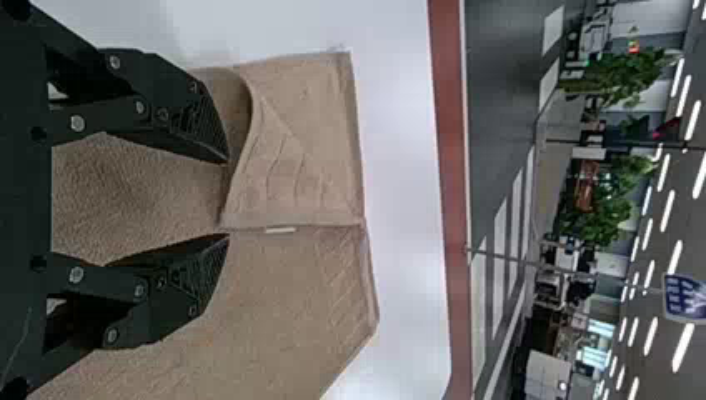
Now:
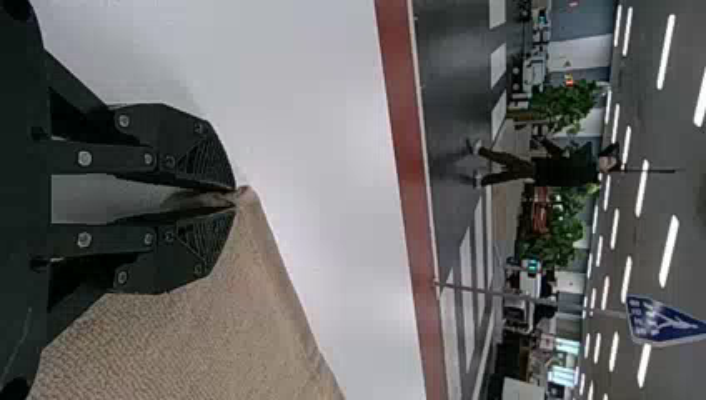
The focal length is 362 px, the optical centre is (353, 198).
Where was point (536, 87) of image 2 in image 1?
[594, 55]
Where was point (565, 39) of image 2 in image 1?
[635, 0]
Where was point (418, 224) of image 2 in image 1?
[454, 190]
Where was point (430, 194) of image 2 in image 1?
[468, 161]
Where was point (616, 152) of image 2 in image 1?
[678, 126]
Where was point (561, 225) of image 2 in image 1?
[607, 205]
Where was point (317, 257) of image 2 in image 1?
[373, 160]
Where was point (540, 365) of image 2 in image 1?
[569, 342]
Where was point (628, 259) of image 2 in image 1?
[678, 244]
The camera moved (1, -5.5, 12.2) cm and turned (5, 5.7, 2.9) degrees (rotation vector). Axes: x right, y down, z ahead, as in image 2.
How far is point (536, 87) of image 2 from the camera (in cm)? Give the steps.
Same point in image 1: (594, 55)
Lens distortion: small
With the camera's turn undone = (594, 55) rotated by (-5, -5.7, -2.9) degrees = (533, 87)
Shift in x = 533 - 536 = -3 px, too small to triangulate
Estimated depth: about 839.9 cm
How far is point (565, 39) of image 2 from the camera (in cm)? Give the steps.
Same point in image 1: (635, 0)
Lens distortion: small
With the camera's turn undone = (635, 0) rotated by (-5, -5.7, -2.9) degrees = (563, 39)
Shift in x = 563 - 565 = -2 px, too small to triangulate
Estimated depth: about 1147.7 cm
